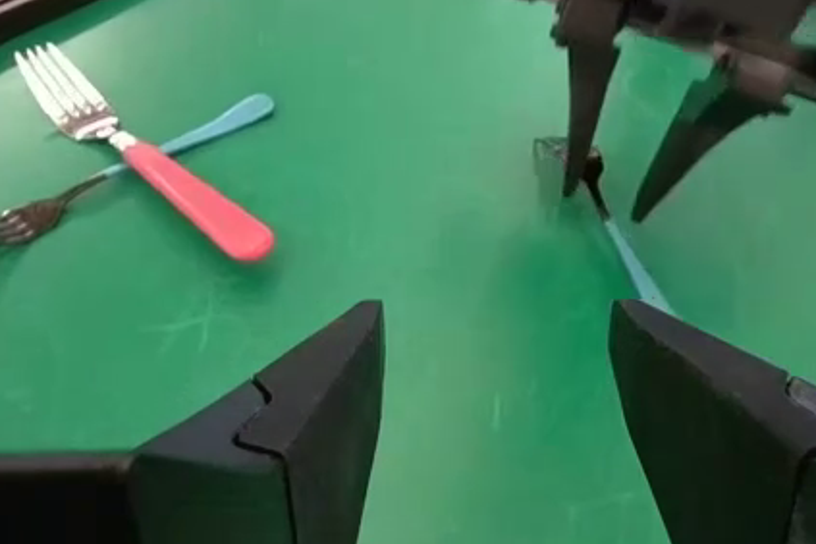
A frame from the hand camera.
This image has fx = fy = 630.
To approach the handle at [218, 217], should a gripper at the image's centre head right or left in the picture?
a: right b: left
b
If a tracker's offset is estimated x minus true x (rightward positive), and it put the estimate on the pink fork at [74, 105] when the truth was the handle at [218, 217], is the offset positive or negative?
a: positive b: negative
b
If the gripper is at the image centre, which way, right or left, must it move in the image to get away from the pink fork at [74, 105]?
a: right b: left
a
